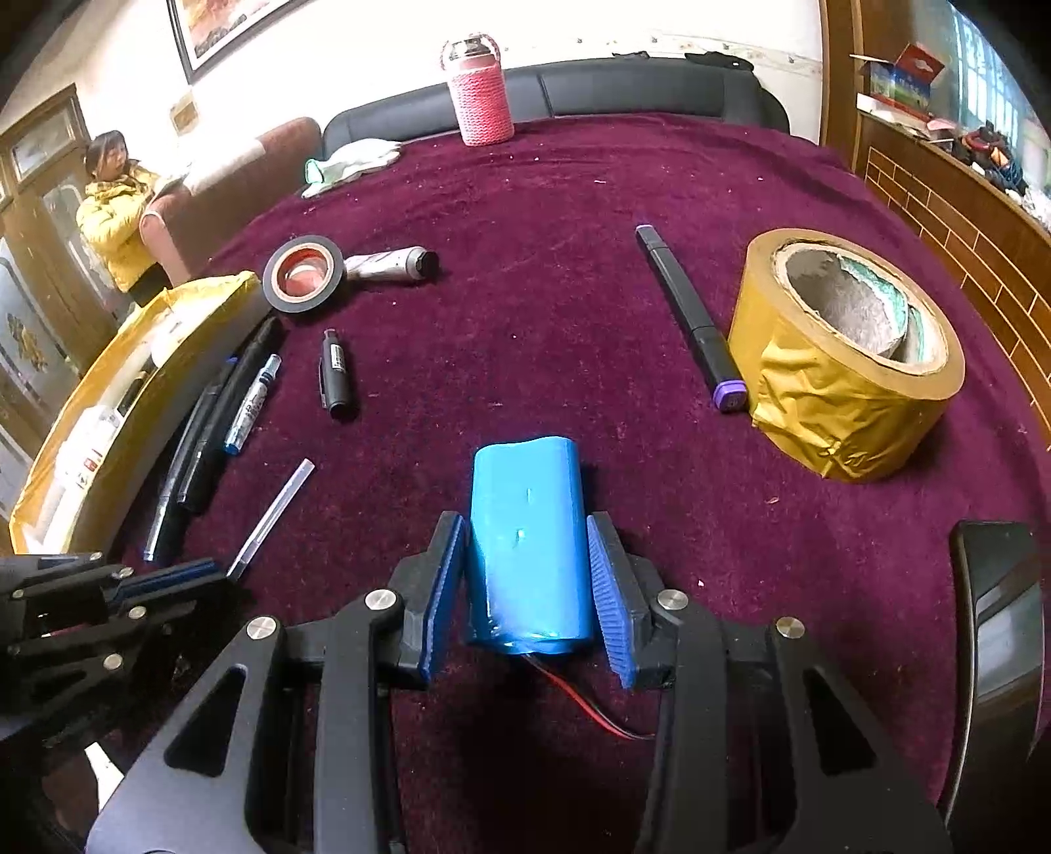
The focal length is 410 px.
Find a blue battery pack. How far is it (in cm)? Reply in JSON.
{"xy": [527, 567], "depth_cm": 10.6}
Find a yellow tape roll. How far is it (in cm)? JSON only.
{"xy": [848, 360], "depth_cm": 9.3}
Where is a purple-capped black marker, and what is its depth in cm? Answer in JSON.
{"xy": [709, 348], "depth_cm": 15.4}
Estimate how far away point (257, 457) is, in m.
0.18
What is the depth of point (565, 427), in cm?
15.7
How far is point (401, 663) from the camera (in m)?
0.07
